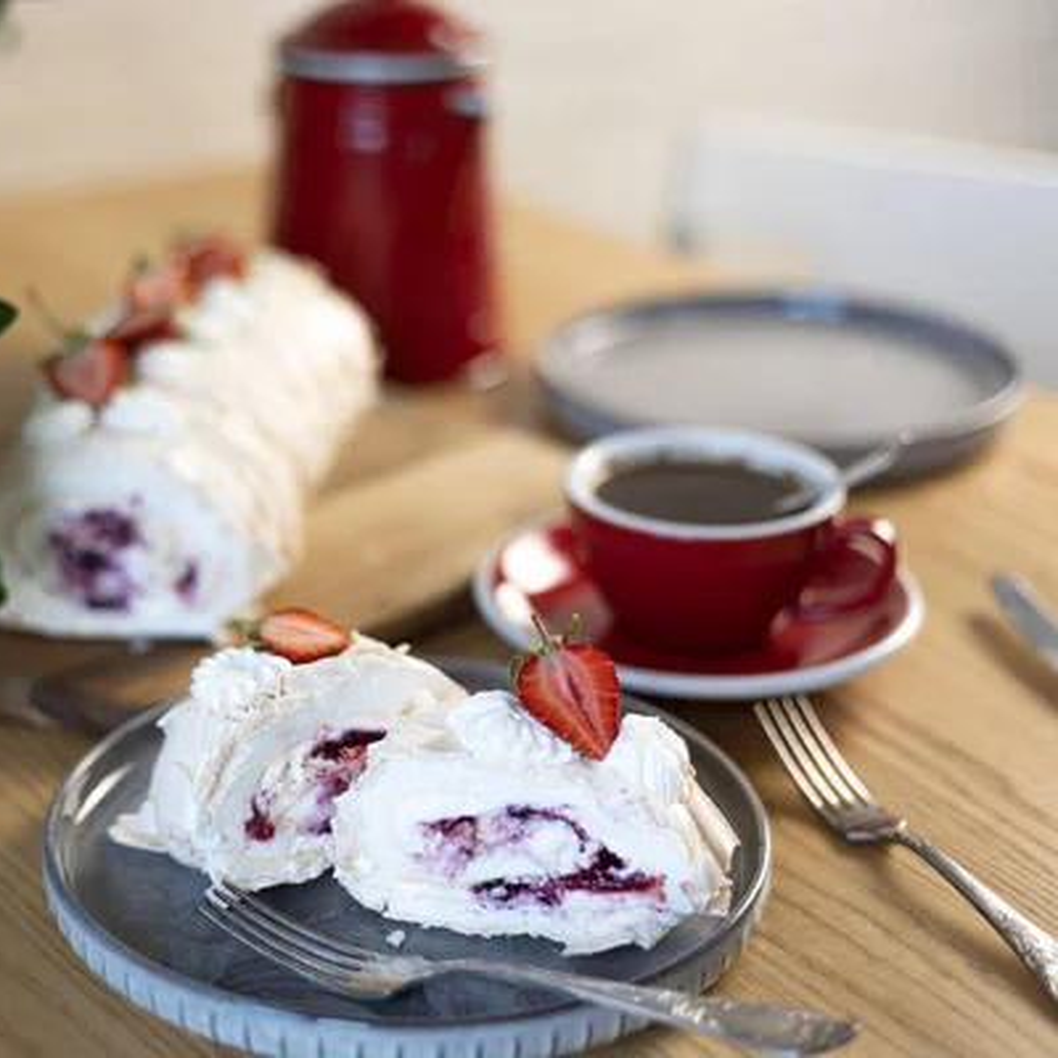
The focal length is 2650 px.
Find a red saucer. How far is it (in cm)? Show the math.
Pixel: (649, 670)
Endpoints: (474, 596), (897, 649)
Span in pixels = sqrt((897 - 474)^2 + (649 - 596)^2) = 426 px
Real span: about 14.2 cm
Depth = focal length * real span / span in pixels = 2650 * 14.2 / 426 = 88.3 cm
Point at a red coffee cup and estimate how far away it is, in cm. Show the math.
Pixel: (718, 556)
Endpoints: (575, 530), (895, 564)
Span in pixels = sqrt((895 - 575)^2 + (564 - 530)^2) = 322 px
Real span: about 10.5 cm
Depth = focal length * real span / span in pixels = 2650 * 10.5 / 322 = 86.4 cm
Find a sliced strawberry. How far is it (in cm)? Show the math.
Pixel: (569, 689)
Endpoints: (535, 617), (607, 749)
Span in pixels = sqrt((607 - 535)^2 + (749 - 617)^2) = 150 px
Real span: about 4.1 cm
Depth = focal length * real span / span in pixels = 2650 * 4.1 / 150 = 72.4 cm
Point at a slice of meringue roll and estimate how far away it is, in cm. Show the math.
Pixel: (530, 829)
Endpoints: (339, 813), (731, 850)
Span in pixels = sqrt((731 - 339)^2 + (850 - 813)^2) = 394 px
Real span: about 10.8 cm
Depth = focal length * real span / span in pixels = 2650 * 10.8 / 394 = 72.6 cm
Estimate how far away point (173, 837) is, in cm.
76.5
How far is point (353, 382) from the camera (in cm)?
109.4
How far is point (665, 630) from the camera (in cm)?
87.4
